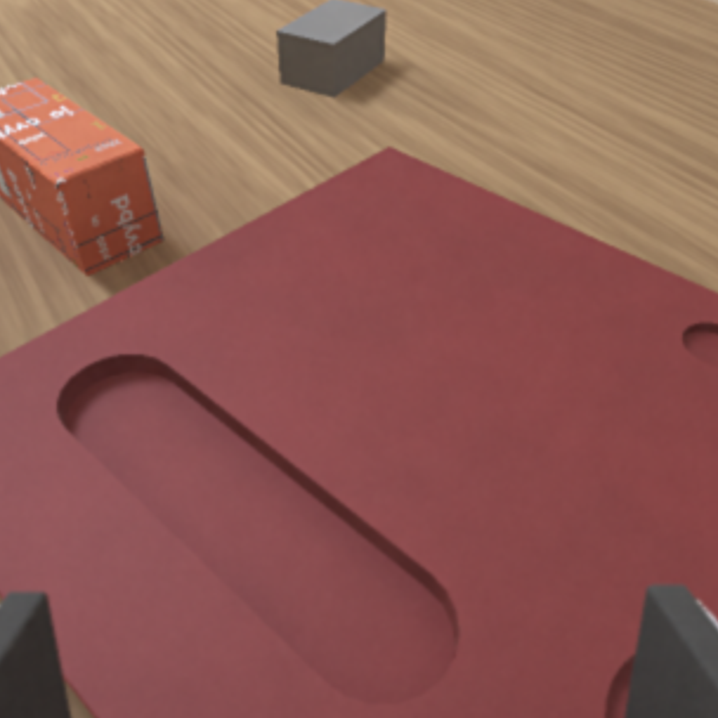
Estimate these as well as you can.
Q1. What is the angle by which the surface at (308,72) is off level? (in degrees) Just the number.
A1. 90

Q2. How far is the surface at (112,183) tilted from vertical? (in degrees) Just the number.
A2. 0

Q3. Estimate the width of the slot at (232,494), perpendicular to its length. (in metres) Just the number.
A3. 0.03

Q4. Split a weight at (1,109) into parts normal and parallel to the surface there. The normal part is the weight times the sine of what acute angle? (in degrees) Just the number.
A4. 90

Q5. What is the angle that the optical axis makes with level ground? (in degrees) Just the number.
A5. 44

